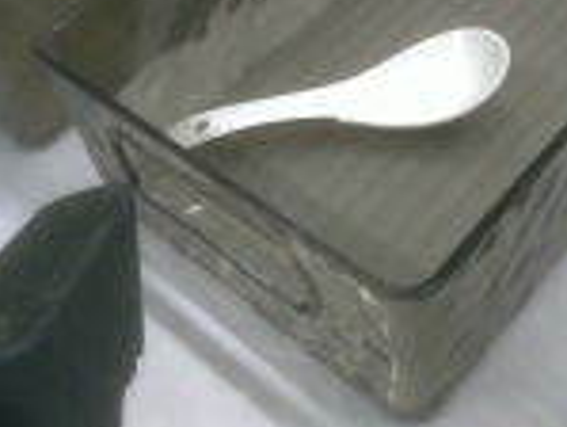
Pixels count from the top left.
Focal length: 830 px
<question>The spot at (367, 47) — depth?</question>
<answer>Looking through the camera, the spot at (367, 47) is about 34.4 centimetres away.</answer>
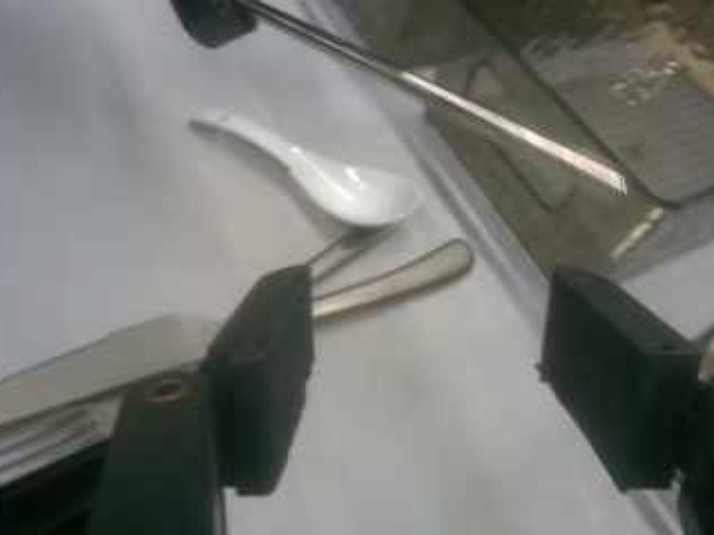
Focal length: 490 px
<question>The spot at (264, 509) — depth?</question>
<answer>Looking through the camera, the spot at (264, 509) is about 17.0 centimetres away.</answer>
